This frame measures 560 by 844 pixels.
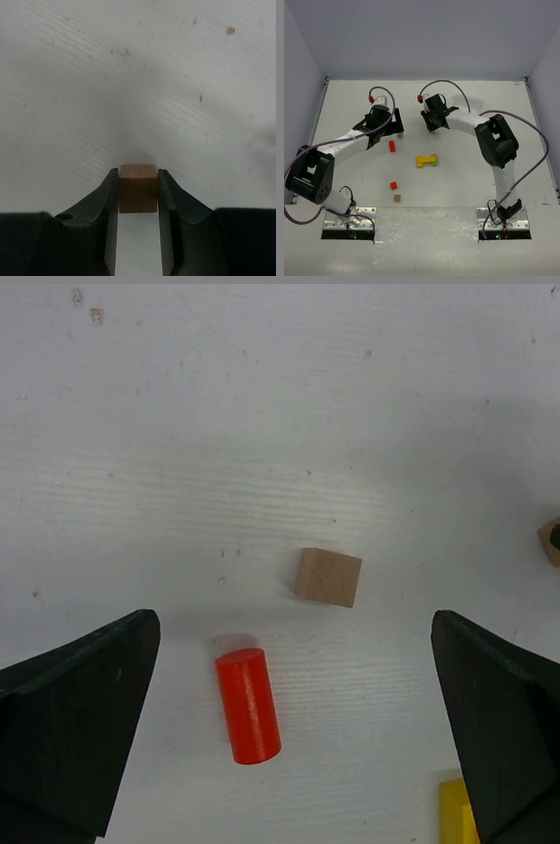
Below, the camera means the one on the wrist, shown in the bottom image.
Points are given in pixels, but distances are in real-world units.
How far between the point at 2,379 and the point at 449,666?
22.2 cm

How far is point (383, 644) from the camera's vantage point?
0.246 metres

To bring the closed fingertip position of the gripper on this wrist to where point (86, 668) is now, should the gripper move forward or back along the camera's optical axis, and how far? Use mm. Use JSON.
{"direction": "back", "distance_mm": 42}

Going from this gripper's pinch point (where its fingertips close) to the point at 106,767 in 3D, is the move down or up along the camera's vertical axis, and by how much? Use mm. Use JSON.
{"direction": "down", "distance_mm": 25}

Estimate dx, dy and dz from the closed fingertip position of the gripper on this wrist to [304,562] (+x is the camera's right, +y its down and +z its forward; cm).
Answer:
(0.9, -2.6, 7.6)

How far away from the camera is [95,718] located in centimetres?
11.1

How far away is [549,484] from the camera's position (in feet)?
0.853

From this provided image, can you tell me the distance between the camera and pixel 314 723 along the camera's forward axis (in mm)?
241

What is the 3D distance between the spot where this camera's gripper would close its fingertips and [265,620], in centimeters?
8.7

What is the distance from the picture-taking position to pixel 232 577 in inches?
9.10

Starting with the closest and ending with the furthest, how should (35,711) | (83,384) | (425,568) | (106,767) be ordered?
(35,711) → (106,767) → (83,384) → (425,568)

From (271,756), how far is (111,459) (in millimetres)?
160

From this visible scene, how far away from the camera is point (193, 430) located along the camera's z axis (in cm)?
22.6

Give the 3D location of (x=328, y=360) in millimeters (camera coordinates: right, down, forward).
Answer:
(25, -106, 235)

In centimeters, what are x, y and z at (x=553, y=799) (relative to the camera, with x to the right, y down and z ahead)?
(4.6, 4.0, 7.2)

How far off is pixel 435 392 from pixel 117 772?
233mm

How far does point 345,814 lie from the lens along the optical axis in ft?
0.808

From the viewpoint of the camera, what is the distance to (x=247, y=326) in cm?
22.8

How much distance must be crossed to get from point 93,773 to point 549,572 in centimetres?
26.1

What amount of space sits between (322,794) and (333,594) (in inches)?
4.48

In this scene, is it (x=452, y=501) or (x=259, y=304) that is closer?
(x=259, y=304)

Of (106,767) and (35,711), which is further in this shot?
(106,767)

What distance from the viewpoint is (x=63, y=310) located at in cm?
21.5

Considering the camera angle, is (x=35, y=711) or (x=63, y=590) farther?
(x=63, y=590)

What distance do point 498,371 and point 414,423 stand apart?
63 millimetres

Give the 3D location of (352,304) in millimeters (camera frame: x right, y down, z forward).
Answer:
(38, -137, 237)

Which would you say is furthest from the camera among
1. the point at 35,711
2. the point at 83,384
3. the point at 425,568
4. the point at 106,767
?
the point at 425,568
